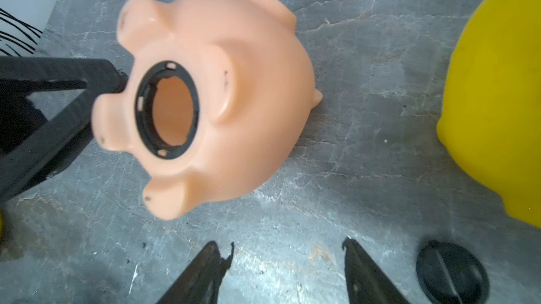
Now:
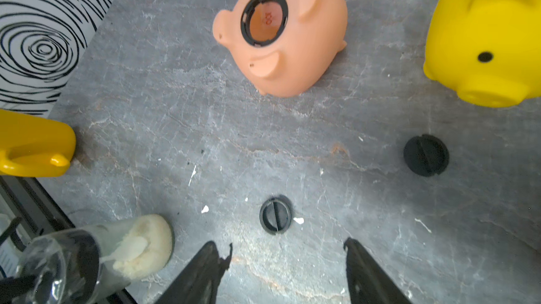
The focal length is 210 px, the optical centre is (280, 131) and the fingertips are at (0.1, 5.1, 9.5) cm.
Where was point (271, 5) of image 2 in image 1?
[179, 82]
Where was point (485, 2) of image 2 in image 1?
out of view
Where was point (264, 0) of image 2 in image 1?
[166, 74]
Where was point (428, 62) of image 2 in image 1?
[449, 145]
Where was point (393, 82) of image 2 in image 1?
[392, 151]
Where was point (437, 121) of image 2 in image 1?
[463, 216]
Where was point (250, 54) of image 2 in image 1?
[152, 171]
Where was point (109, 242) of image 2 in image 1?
out of view
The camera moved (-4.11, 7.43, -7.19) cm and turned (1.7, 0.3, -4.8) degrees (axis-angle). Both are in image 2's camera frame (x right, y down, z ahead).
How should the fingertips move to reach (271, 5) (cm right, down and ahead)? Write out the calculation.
Match in image 1: (179, 82)
Lens distortion: small
Without the rotation = (179, 82) rotated by (-1.7, -0.3, 4.8) degrees = (183, 80)
Shift in x = 183 − 271 = -88 px
Pixels from centre = 183 − 280 = -97 px
Depth = (focal length × move right − pixels from centre × move ahead) ÷ shift = (210 × (-4.11) − (-97) × (-7.19)) ÷ (-88) = (-863.1 − 697.43) ÷ (-88) = -1560.53 ÷ (-88) = 17.7 cm
Right of the camera ≈ -0.8 cm
Down from the camera ≈ -9.9 cm
Offset = (right, down, depth) − fingertips = (-0.8, -9.9, 17.7) − (0.1, 5.1, 9.5) = (-0.9, -15.0, 8.2) cm
Between the fingers? no
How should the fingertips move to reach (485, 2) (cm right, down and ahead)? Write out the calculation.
Match in image 1: out of view, so can't triangulate
Estimated depth ≈ 12.8 cm
Right of the camera ≈ 12.5 cm
Down from the camera ≈ -7.3 cm
Offset = (right, down, depth) − fingertips = (12.5, -7.3, 12.8) − (0.1, 5.1, 9.5) = (12.4, -12.4, 3.3) cm
Between the fingers? no
